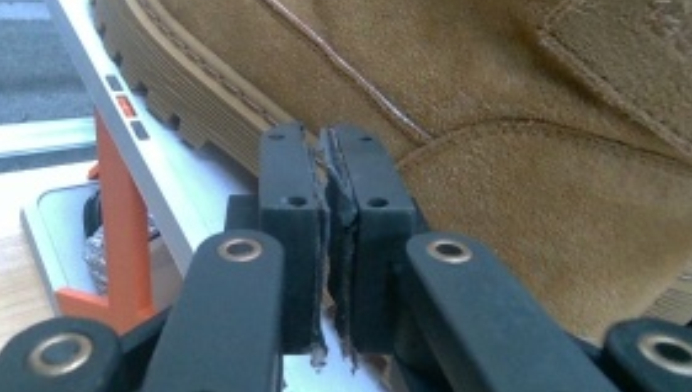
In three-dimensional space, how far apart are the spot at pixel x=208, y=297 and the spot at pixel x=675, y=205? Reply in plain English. distance from the spot at pixel x=208, y=297 to the spot at pixel x=675, y=205 is roughly 13.2 cm
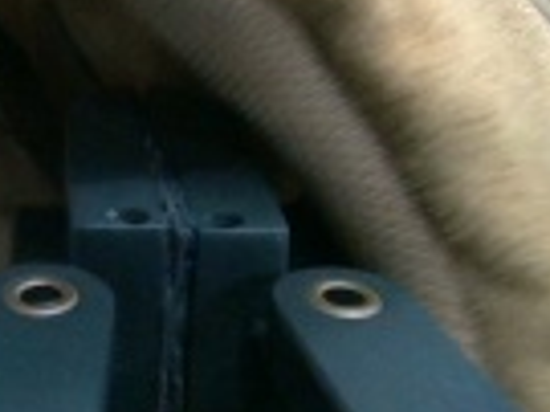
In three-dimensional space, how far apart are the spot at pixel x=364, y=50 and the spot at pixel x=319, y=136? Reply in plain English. distance from the spot at pixel x=364, y=50 to the spot at pixel x=319, y=136 is roughly 1.0 cm
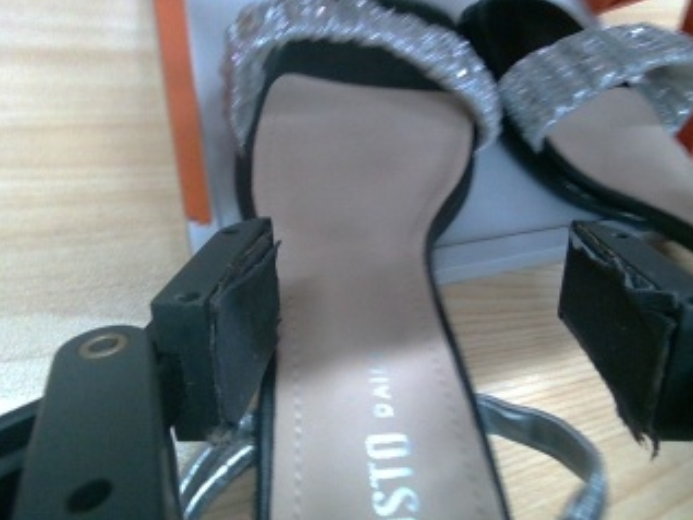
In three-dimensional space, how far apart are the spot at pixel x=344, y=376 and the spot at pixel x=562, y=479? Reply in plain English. distance from the spot at pixel x=344, y=376 to the spot at pixel x=562, y=479 is roughly 9.9 cm
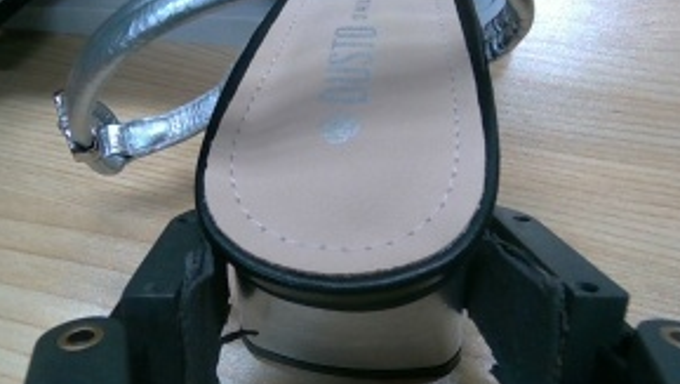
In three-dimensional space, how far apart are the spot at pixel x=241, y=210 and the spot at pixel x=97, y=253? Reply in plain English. distance from the spot at pixel x=241, y=210 to the spot at pixel x=97, y=253 is roughly 9.0 cm
